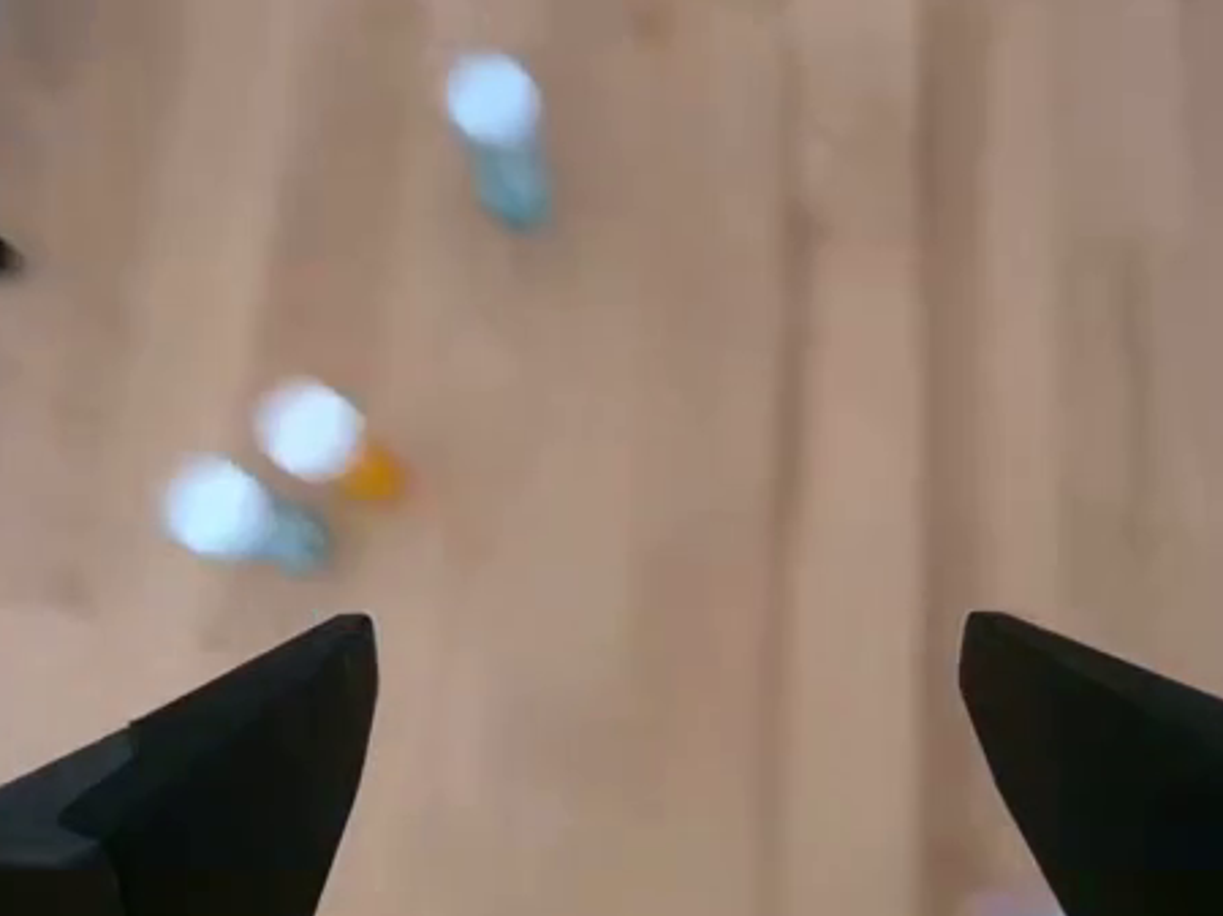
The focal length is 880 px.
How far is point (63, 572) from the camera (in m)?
0.31
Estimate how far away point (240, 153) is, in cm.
33.0
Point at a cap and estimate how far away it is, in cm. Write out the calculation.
Position in the image: (218, 512)
Endpoints: (192, 550), (243, 473)
Apparent size = √((243 - 192)² + (550 - 473)²) = 92 px
True size ≈ 2.6 cm
Depth = focal length × true size / apparent size = 880 × 2.6 / 92 = 24.9 cm
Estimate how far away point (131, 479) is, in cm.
31.0
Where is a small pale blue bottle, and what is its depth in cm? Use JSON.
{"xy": [490, 93], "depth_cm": 26.0}
